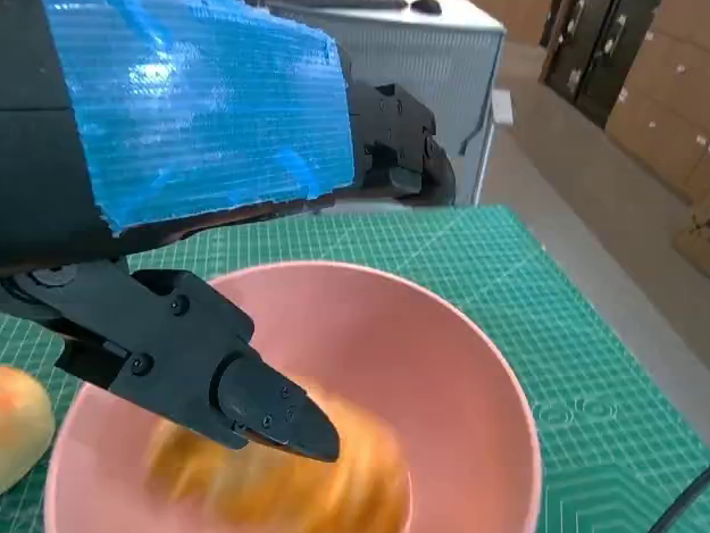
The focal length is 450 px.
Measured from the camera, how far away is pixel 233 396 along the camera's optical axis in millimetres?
90

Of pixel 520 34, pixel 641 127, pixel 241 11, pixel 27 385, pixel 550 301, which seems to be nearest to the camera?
pixel 241 11

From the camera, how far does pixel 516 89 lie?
3.049m

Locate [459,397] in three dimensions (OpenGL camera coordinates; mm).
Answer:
(56, -70, -238)

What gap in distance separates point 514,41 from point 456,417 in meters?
3.870

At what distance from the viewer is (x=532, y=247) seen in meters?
0.463

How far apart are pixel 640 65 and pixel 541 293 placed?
2.357 meters

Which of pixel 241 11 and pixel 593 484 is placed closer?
pixel 241 11

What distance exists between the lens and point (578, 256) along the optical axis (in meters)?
1.618

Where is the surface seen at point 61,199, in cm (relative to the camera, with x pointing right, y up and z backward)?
(-3.5, 0.8, -5.2)

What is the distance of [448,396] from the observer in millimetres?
245

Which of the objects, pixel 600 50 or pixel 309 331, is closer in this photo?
pixel 309 331

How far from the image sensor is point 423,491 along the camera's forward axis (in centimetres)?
23.4

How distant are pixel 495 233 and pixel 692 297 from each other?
1.400 metres

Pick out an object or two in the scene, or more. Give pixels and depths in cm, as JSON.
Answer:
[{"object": "pink bowl", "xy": [470, 381], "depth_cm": 23.4}]

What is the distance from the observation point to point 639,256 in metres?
1.633

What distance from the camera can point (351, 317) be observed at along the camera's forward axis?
280mm

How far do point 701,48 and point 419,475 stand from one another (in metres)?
2.353
